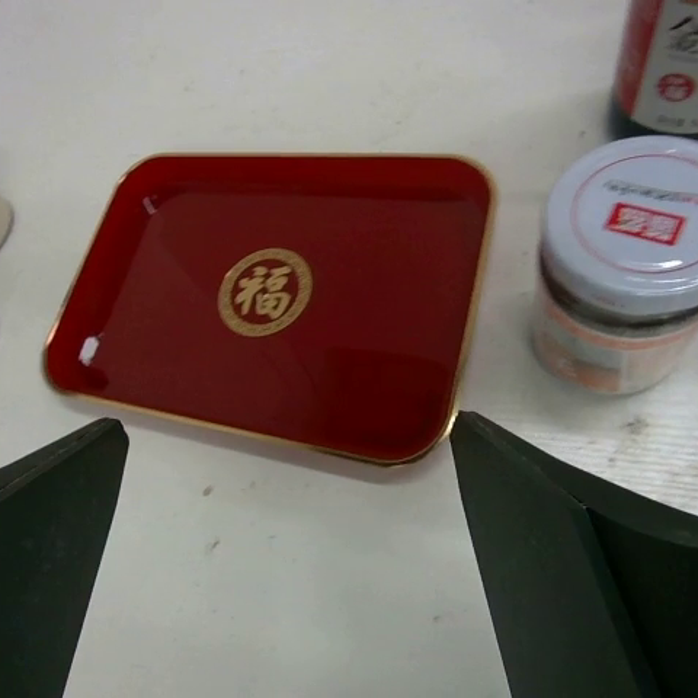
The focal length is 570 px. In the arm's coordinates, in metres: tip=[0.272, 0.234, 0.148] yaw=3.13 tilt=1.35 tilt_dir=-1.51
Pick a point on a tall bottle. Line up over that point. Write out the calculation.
Tall bottle: at (692, 64)
Going straight down, the gripper lands at: (387, 515)
Error right in the picture ≈ 0.150 m
Error up in the picture ≈ 0.153 m
Picture right, in the arm's axes = (cos(yaw), sin(yaw)) = (cos(3.13), sin(3.13)) = (-1.000, 0.012)
Picture up, in the arm's axes = (-sin(yaw), cos(yaw)) = (-0.012, -1.000)
Move = error right · picture right + error up · picture up = 0.150 · (-1.000, 0.012) + 0.153 · (-0.012, -1.000) = (-0.152, -0.151) m
New position = tip + move = (0.272, 0.234) + (-0.152, -0.151) = (0.120, 0.083) m
Length of the move = √((-0.152)² + (-0.151)²) = 0.214 m
Already lined up (within 0.02 m)? 0.214 ≥ 0.02, so no
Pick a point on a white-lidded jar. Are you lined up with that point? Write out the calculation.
White-lidded jar: at (647, 263)
Going straight down, the gripper lands at: (387, 515)
Error right in the picture ≈ 0.103 m
Error up in the picture ≈ 0.049 m
Picture right, in the arm's axes = (cos(yaw), sin(yaw)) = (cos(3.13), sin(3.13)) = (-1.000, 0.012)
Picture up, in the arm's axes = (-sin(yaw), cos(yaw)) = (-0.012, -1.000)
Move = error right · picture right + error up · picture up = 0.103 · (-1.000, 0.012) + 0.049 · (-0.012, -1.000) = (-0.104, -0.048) m
New position = tip + move = (0.272, 0.234) + (-0.104, -0.048) = (0.168, 0.186) m
Length of the move = √((-0.104)² + (-0.048)²) = 0.115 m
Lined up (within 0.02 m)? 0.115 ≥ 0.02, so no
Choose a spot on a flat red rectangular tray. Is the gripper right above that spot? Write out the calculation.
Flat red rectangular tray: at (346, 349)
Going straight down, the gripper lands at: (387, 515)
Error right in the picture ≈ -0.014 m
Error up in the picture ≈ 0.083 m
Picture right, in the arm's axes = (cos(yaw), sin(yaw)) = (cos(3.13), sin(3.13)) = (-1.000, 0.012)
Picture up, in the arm's axes = (-sin(yaw), cos(yaw)) = (-0.012, -1.000)
Move = error right · picture right + error up · picture up = -0.014 · (-1.000, 0.012) + 0.083 · (-0.012, -1.000) = (0.013, -0.083) m
New position = tip + move = (0.272, 0.234) + (0.013, -0.083) = (0.285, 0.151) m
Length of the move = √(0.013² + (-0.083)²) = 0.084 m
Lined up (within 0.02 m)? 0.084 ≥ 0.02, so no
